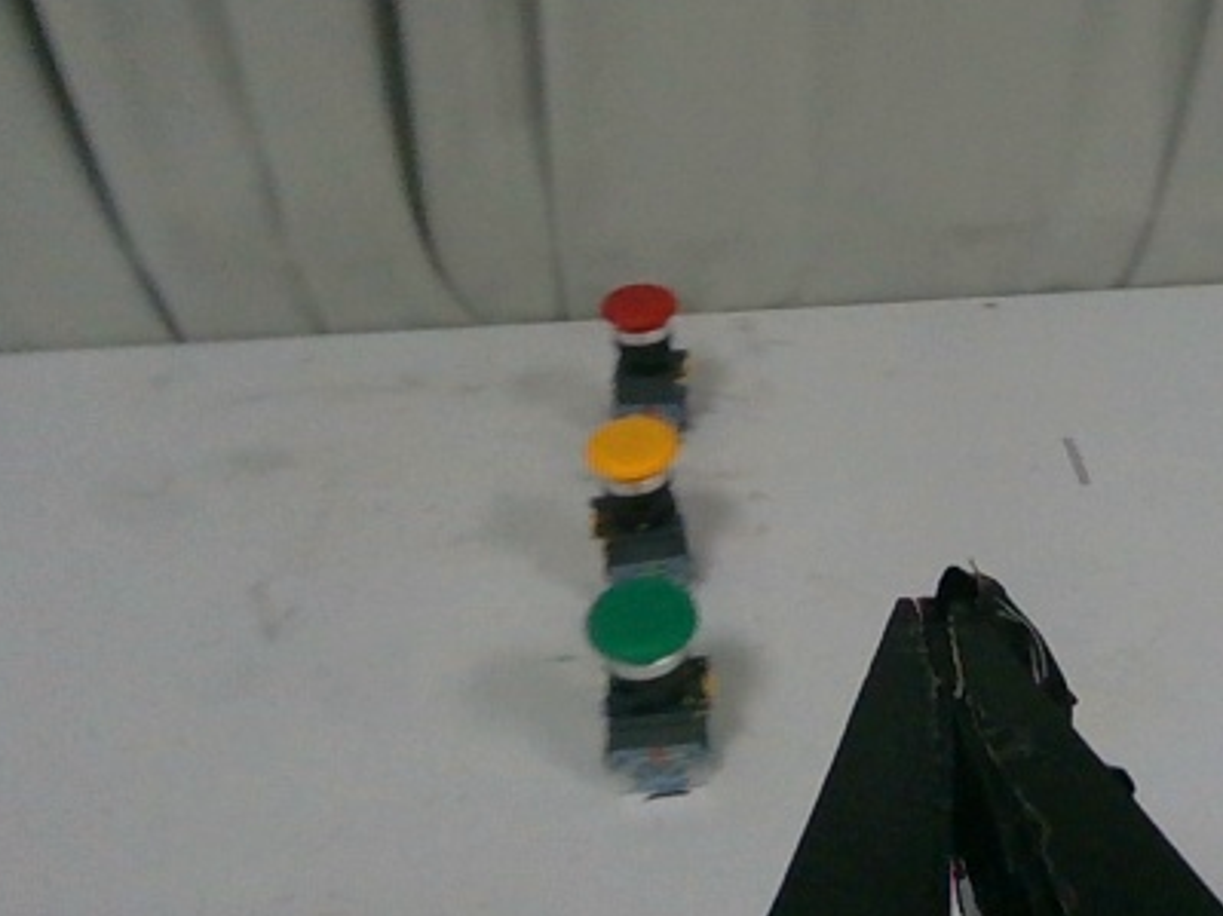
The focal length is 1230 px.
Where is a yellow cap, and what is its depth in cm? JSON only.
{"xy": [632, 448], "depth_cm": 49.2}
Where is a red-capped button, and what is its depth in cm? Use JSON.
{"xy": [645, 304], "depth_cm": 58.7}
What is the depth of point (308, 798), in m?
0.443
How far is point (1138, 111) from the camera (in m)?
0.651
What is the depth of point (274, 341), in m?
0.713
